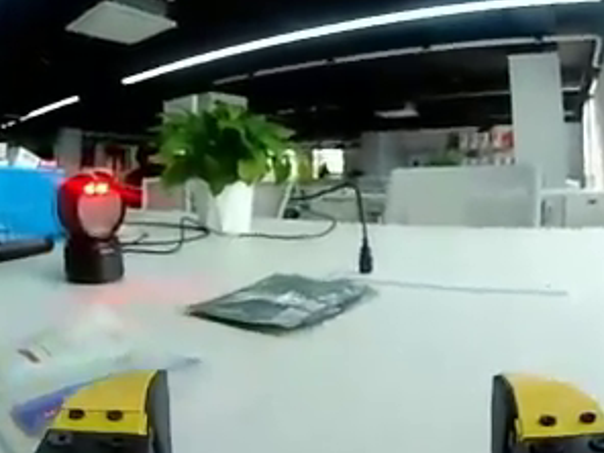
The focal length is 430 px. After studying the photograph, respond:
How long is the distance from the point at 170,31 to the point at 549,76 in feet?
15.357

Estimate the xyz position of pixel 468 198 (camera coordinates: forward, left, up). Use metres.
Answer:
(1.119, -0.453, 0.069)

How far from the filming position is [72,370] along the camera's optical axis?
0.249 m

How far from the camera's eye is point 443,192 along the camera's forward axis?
1.166m

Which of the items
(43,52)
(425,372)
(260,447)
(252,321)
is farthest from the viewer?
(43,52)

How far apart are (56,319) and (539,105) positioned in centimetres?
563.4

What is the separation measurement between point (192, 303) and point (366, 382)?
23.5cm

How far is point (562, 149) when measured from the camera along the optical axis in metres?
4.616

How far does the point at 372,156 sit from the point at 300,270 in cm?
494.7

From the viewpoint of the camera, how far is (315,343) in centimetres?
32.6

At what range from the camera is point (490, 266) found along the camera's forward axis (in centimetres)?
55.5

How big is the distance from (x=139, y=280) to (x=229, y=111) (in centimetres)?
54.8

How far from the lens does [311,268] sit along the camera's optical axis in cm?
60.5

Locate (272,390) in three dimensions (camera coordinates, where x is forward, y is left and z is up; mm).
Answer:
(250, 19, -100)

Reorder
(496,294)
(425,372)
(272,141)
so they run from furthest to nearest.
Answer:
(272,141), (496,294), (425,372)

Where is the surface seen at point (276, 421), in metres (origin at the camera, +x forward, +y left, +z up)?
(0.214, 0.015, -0.104)

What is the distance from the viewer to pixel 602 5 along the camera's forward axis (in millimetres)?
3128

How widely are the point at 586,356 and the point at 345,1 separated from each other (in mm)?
4127

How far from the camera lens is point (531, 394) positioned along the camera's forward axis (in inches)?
3.42

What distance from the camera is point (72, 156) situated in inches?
218.34

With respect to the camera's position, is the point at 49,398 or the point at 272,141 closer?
the point at 49,398

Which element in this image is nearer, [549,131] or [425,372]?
[425,372]

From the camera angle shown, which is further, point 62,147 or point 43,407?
point 62,147
